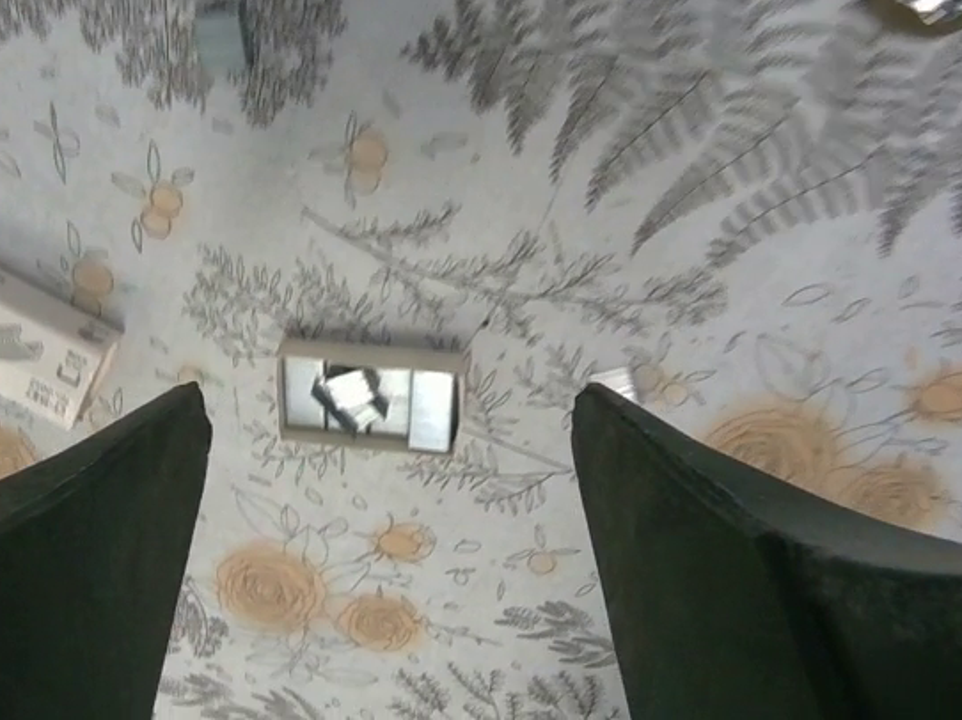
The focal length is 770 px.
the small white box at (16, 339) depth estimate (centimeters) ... 22.7
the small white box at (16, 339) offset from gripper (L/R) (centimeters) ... left: 11.1
